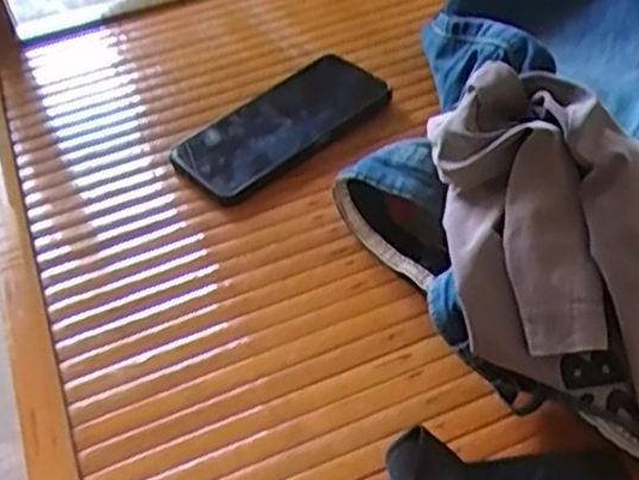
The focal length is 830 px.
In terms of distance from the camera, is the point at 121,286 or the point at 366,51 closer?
the point at 121,286

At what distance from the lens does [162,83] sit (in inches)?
27.35

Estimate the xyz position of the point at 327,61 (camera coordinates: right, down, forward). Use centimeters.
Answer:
(0.7, -14.4, 66.8)

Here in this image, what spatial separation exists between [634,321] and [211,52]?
1.417ft

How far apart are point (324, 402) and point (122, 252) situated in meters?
0.19

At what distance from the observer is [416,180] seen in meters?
0.51

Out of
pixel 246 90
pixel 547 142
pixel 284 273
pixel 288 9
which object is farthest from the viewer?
pixel 288 9

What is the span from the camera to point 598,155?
403 millimetres

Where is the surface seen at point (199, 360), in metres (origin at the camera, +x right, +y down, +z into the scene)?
(-0.072, 0.072, 0.496)

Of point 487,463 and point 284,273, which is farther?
point 284,273

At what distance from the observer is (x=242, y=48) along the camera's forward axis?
698 mm

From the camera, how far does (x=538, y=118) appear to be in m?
0.42

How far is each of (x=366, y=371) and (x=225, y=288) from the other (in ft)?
0.36

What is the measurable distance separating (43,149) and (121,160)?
68 mm

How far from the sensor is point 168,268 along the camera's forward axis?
22.03 inches

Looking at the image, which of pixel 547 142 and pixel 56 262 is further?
pixel 56 262

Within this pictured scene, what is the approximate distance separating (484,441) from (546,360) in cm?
6.4

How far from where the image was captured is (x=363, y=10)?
2.447 feet

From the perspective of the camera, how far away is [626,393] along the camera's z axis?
1.316 ft

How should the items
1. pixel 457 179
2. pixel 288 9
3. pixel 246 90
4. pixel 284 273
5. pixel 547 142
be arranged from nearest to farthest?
pixel 547 142
pixel 457 179
pixel 284 273
pixel 246 90
pixel 288 9

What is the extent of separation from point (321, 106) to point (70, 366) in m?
0.26

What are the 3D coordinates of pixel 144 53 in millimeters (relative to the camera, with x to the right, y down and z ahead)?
(-154, -164, 731)

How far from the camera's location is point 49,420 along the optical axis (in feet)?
1.55
